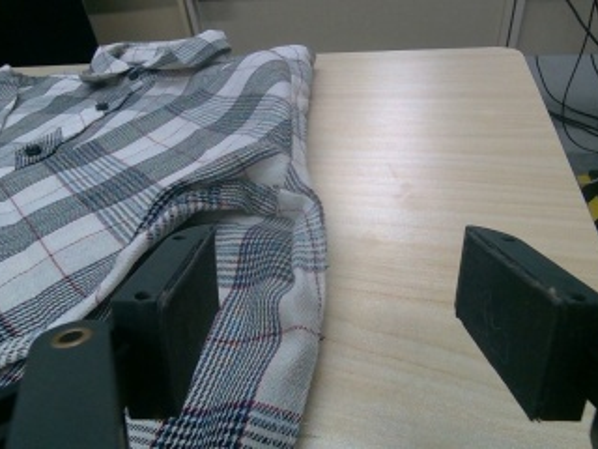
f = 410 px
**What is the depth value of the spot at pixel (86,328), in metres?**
0.068 meters

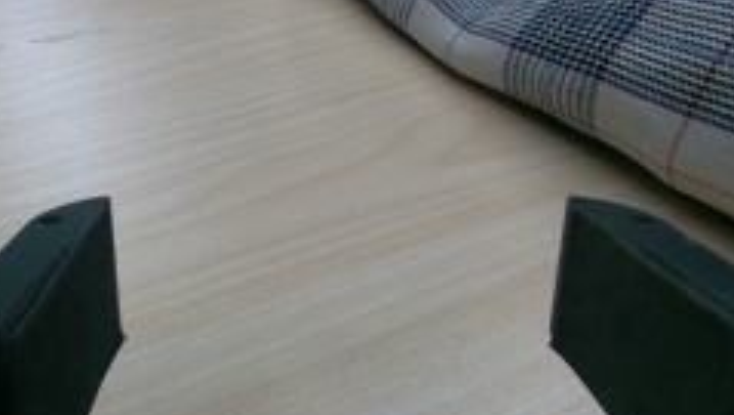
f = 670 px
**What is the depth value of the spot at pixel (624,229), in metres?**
0.095 meters

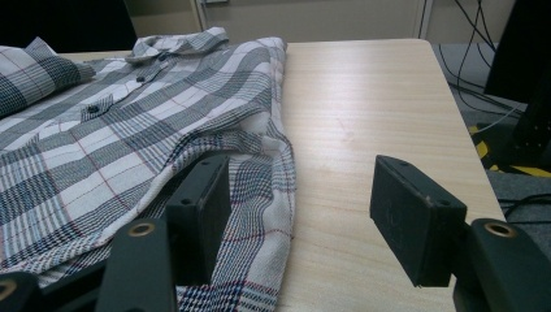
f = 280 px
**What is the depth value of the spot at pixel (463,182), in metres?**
0.171 meters

